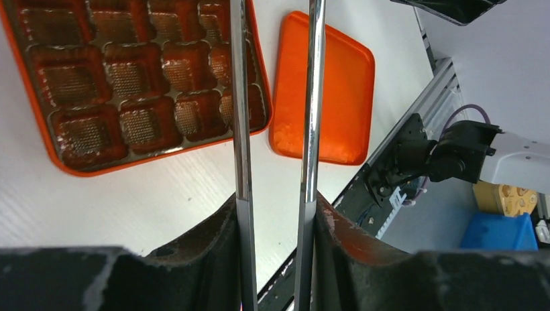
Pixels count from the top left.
Distance between pixel <461, 163> and pixel <382, 10> please
Use meters. Answer: about 0.287m
Which has the larger distance to the camera, pixel <382, 10> or pixel <141, 109>? Answer: pixel <382, 10>
Is pixel <368, 206> nearer to the camera than pixel <237, 230>, or the other way round? Answer: pixel <237, 230>
If I'm looking through this camera, how far away is pixel <100, 205>? Use meters. Answer: about 0.253m
I'd like the distance from the camera to pixel <461, 163>. Use meters. Answer: about 0.398m
Let me know the depth of pixel <106, 59>. Use meters. Answer: about 0.231m
Give me the direct distance from pixel <141, 109> to pixel <100, 205>. Use meters. Answer: about 0.093m
Any idea how far pixel <106, 59> is from pixel <237, 230>? Use meters. Answer: about 0.203m
